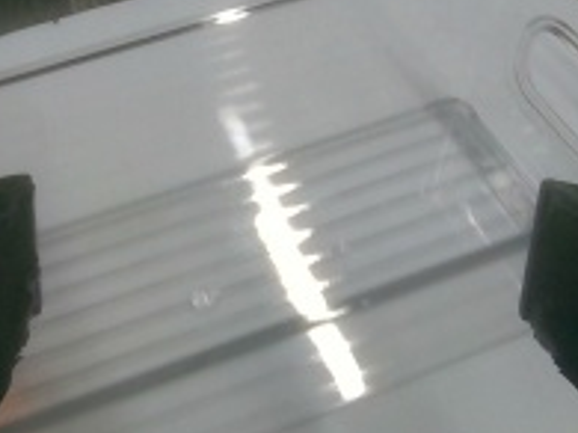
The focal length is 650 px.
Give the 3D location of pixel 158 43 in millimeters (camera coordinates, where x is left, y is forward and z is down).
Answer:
(58, 278, -77)

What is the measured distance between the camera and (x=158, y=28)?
0.935 feet

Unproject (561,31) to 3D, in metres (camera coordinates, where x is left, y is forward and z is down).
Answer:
(-0.082, 0.200, -0.056)

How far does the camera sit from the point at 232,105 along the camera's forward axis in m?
0.255

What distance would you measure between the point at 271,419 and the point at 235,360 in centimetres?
2.0

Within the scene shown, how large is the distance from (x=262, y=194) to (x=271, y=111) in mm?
39

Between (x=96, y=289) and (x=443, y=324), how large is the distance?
0.368 feet

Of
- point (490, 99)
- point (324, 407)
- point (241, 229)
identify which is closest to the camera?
point (324, 407)

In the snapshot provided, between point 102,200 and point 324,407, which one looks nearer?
point 324,407

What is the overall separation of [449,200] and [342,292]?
0.176 feet

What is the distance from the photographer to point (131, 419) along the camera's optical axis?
0.191 metres

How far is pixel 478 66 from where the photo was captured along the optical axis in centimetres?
24.1

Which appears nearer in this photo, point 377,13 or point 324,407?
point 324,407

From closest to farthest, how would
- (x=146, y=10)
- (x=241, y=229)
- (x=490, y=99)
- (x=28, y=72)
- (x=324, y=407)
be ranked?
(x=324, y=407), (x=241, y=229), (x=490, y=99), (x=28, y=72), (x=146, y=10)

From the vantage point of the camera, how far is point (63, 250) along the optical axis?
0.219 metres

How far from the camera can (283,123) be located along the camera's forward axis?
0.824ft

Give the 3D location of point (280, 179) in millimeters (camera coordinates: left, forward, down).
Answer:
(4, 238, -14)

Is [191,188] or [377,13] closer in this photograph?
[191,188]

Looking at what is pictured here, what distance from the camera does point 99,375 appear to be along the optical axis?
0.197 m

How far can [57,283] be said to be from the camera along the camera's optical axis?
21.2 centimetres

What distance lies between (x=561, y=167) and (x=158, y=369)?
0.159 m

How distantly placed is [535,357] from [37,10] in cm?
125.4

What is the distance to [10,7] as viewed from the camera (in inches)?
48.25
